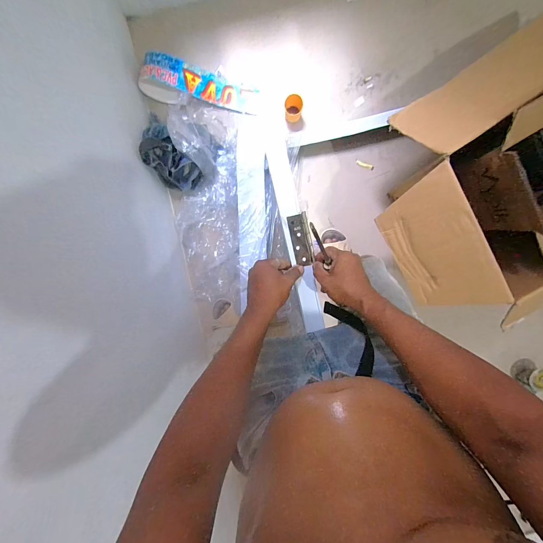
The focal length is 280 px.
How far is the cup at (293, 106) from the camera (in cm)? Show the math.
Opposite edges: (293, 93), (293, 123)
True size ≈ 10.5 cm
Apparent size = 123 - 93 = 30 px
Depth = focal length * true size / apparent size = 280 * 10.5 / 30 = 98.0 cm
